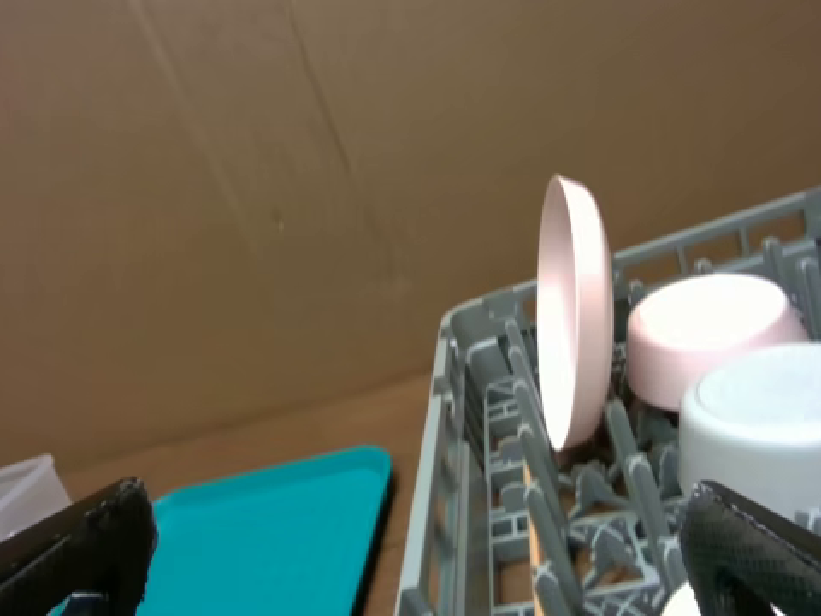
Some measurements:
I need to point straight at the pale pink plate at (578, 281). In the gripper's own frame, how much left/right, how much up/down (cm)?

right by 8.6 cm and down by 4.0 cm

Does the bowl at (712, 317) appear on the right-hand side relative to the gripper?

yes

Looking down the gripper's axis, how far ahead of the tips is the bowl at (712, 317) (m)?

0.248 m

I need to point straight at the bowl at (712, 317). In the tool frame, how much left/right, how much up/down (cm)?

right by 18.8 cm and down by 8.2 cm

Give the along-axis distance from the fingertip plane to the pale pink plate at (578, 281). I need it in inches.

8.0 in

